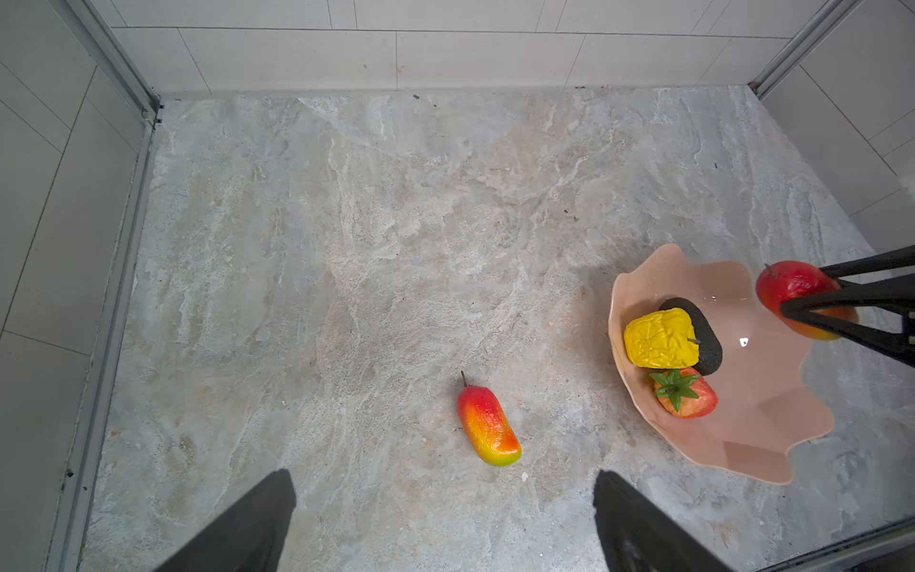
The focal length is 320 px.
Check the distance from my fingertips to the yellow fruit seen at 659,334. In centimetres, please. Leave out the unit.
34.8
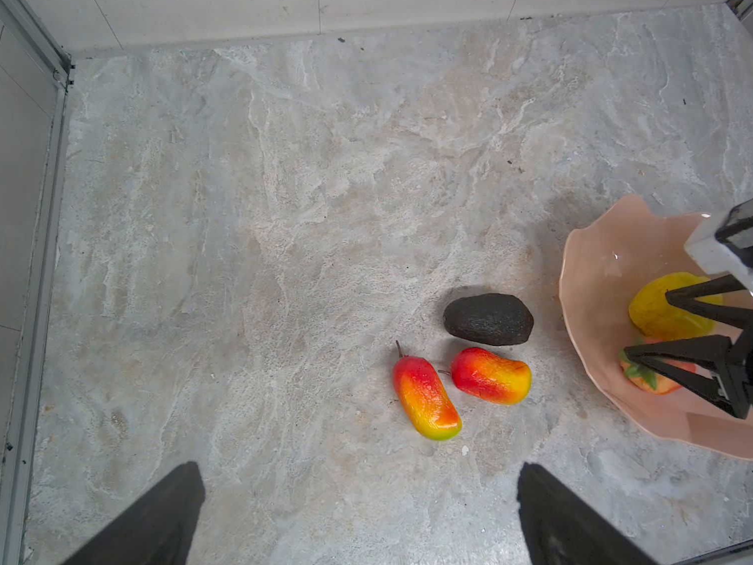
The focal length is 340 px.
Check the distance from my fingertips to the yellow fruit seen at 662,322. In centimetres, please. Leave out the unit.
41.0
